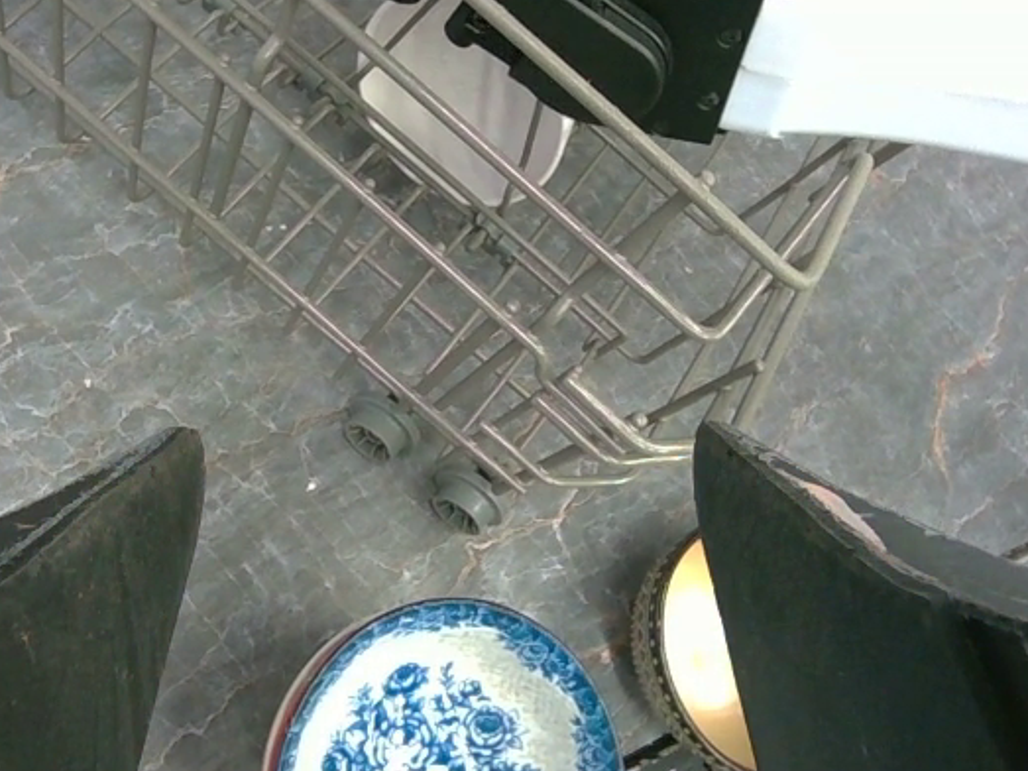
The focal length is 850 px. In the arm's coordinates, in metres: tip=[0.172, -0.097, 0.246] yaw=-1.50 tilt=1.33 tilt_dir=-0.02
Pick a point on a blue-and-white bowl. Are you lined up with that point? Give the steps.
Blue-and-white bowl: at (451, 714)
Going straight down, the gripper lands at: (253, 610)
Gap right in the picture ≈ 0.069 m
Gap up in the picture ≈ -0.041 m
Picture right, in the arm's axes = (cos(yaw), sin(yaw)) = (cos(-1.50), sin(-1.50)) = (0.071, -0.997)
Picture up, in the arm's axes = (-sin(yaw), cos(yaw)) = (0.997, 0.071)
Move = gap right · picture right + gap up · picture up = 0.069 · (0.071, -0.997) + (-0.041) · (0.997, 0.071) = (-0.036, -0.072) m
New position = tip + move = (0.172, -0.097) + (-0.036, -0.072) = (0.136, -0.169) m
Distance to move = √((-0.036)² + (-0.072)²) = 0.080 m
Lined up (within 0.02 m)? 0.080 ≥ 0.02, so no
